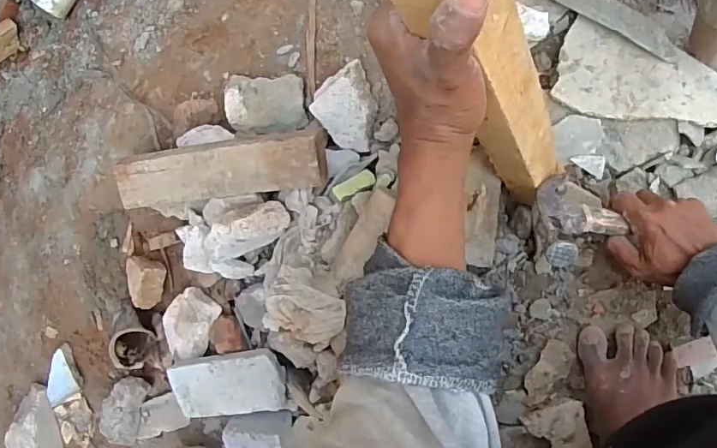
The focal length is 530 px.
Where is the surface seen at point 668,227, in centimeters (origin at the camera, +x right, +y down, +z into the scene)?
(27.5, -0.2, 41.4)

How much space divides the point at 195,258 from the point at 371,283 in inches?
16.39

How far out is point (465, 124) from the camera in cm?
29.7

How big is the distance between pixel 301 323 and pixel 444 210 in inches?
13.78

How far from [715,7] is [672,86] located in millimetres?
126

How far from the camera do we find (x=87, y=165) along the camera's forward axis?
73.0 cm

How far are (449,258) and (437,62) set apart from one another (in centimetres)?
11.0

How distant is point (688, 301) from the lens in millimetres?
401

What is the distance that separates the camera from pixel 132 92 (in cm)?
70.8

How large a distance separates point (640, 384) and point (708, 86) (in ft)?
1.20

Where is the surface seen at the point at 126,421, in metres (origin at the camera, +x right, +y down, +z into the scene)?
(-0.377, 0.285, 0.724)

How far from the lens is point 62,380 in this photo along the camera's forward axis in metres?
0.78

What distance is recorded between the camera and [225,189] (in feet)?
1.99

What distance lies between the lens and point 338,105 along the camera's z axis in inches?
23.89

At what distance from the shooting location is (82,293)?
2.485 feet

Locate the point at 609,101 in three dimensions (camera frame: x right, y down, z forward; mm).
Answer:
(276, -146, 538)

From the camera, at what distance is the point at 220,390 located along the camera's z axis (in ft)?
2.11
